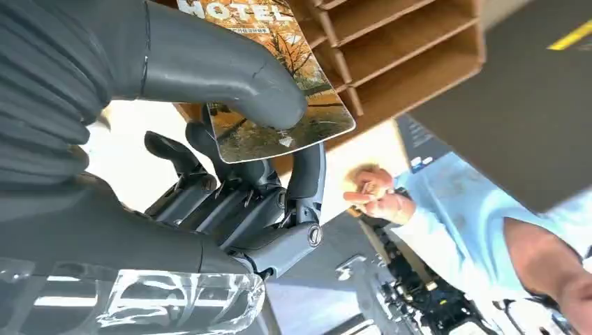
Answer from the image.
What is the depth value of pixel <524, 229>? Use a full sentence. Judging by eye, pixel <524, 229> is 29.9 in from the camera.
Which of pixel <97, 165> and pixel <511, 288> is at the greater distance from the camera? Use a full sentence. Out of pixel <97, 165> and pixel <511, 288>, the one further from the camera is pixel <511, 288>.
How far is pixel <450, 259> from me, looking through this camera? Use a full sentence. The z-distance from the camera to pixel <450, 259> is 31.3 in.
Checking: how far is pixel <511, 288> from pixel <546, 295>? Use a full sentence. The estimated distance from pixel <546, 295> to pixel <511, 288> is 2.7 in.
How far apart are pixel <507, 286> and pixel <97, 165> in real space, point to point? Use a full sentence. Measured point to point, pixel <507, 286> and pixel <97, 165> are 36.1 in apart.
